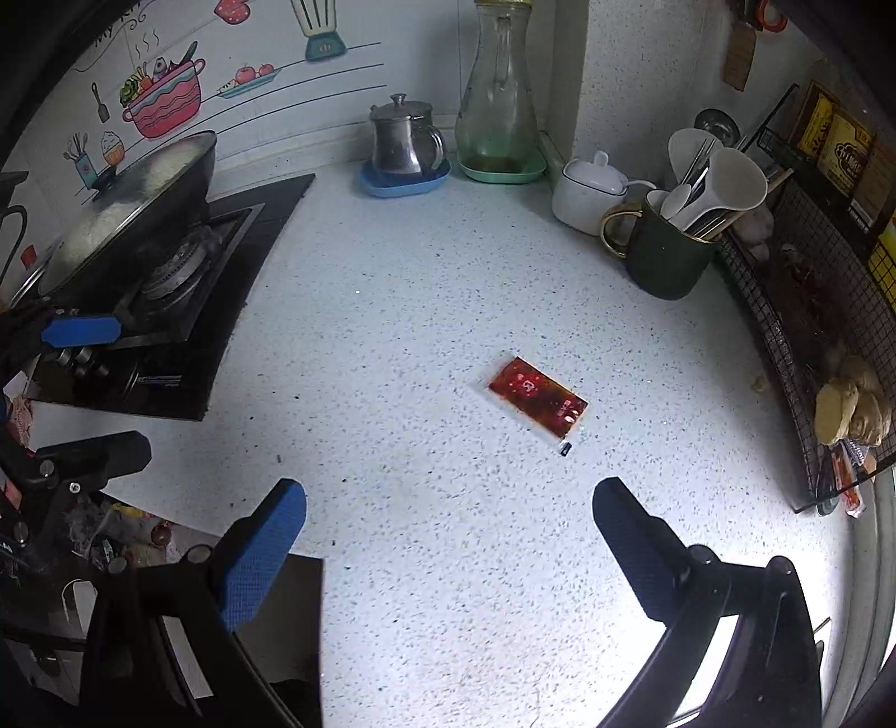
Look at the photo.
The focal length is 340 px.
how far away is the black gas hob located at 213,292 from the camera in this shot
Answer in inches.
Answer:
12.2in
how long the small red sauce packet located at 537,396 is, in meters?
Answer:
0.068m
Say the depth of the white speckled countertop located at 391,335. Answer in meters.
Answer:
0.275m
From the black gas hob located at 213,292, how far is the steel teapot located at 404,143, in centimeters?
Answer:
28.4cm
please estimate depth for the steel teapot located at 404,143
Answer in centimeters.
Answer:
33.5cm
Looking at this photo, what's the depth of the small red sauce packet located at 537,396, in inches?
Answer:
9.5in
